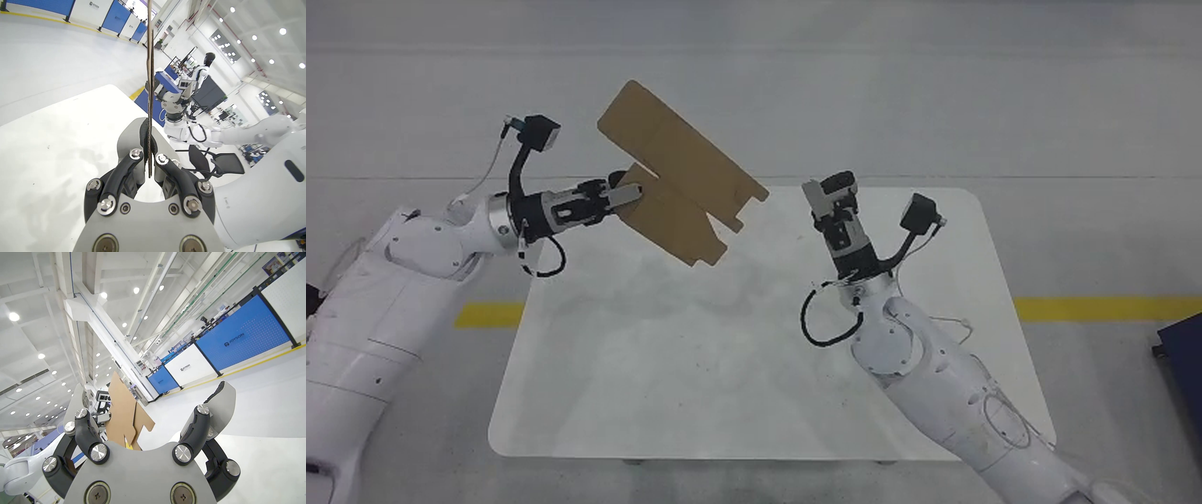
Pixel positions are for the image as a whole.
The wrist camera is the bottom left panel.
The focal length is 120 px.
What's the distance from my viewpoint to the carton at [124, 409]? 269 mm.
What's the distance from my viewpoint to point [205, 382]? 3001 mm.
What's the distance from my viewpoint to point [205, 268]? 3637 mm.
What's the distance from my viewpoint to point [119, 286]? 3404 mm.
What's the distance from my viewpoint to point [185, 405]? 2634 mm.
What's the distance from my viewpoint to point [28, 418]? 5357 mm.
